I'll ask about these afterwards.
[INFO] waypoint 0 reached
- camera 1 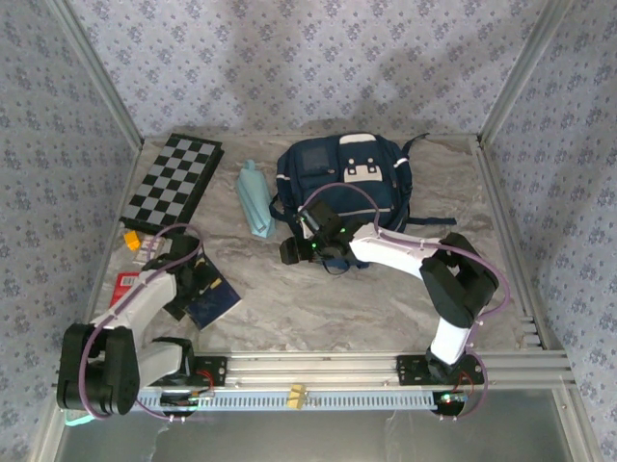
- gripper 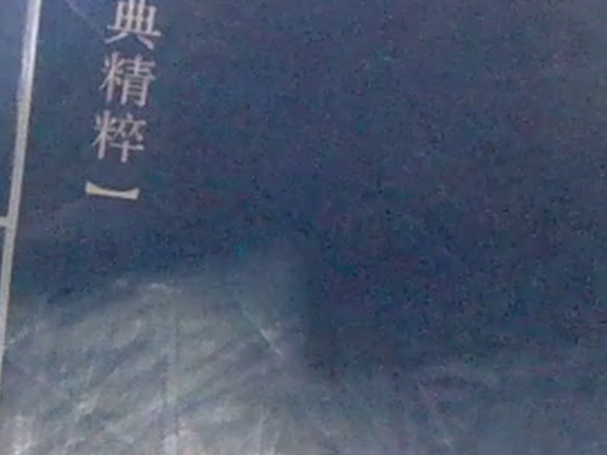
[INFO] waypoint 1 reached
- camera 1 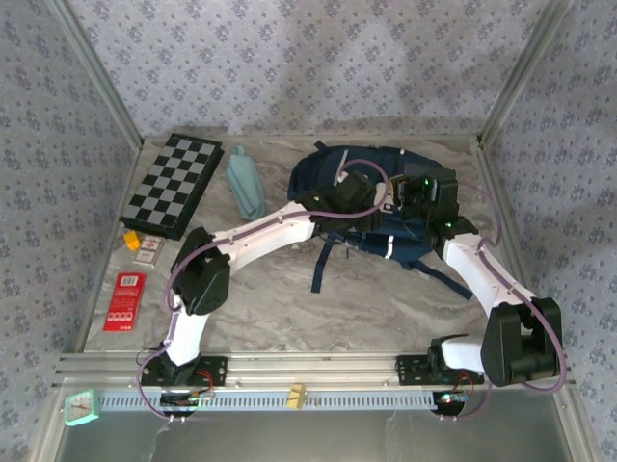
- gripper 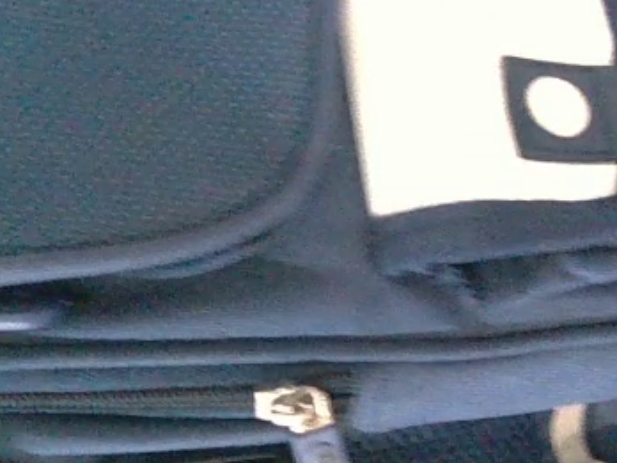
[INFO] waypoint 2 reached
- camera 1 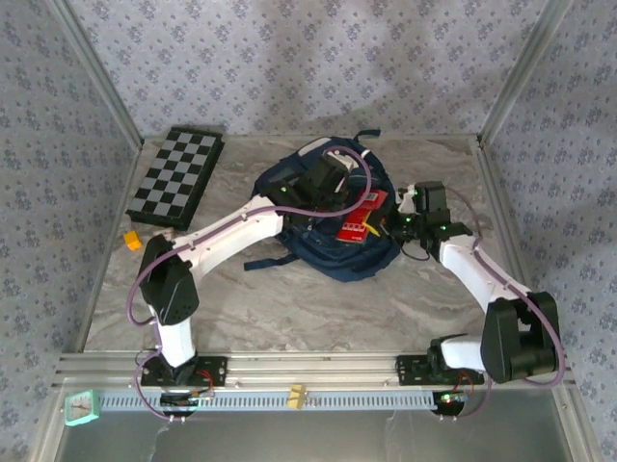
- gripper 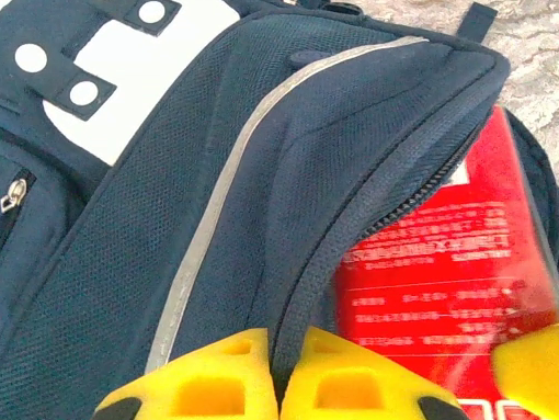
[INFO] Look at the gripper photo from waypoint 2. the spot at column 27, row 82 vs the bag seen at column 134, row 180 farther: the spot at column 27, row 82
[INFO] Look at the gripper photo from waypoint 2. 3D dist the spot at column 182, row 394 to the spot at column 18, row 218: 18.5 cm
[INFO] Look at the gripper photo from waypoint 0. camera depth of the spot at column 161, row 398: 8.9 cm
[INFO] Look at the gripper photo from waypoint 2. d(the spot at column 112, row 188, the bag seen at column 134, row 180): 1.0 cm
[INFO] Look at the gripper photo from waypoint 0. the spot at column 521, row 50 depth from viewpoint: 7.8 cm
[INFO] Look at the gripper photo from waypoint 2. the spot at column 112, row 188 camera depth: 18.8 cm
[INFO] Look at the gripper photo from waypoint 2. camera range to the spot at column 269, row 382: 6.9 cm
